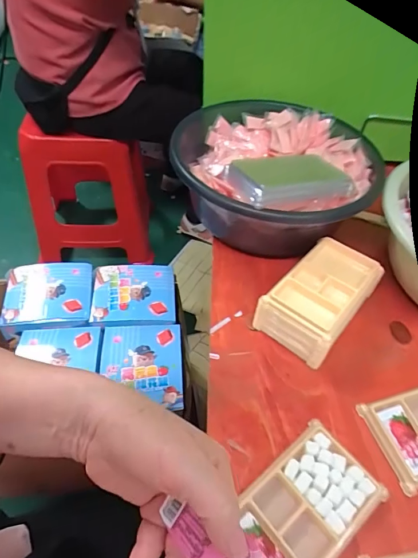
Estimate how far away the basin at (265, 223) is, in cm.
51.3
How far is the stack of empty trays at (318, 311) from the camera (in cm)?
42.1
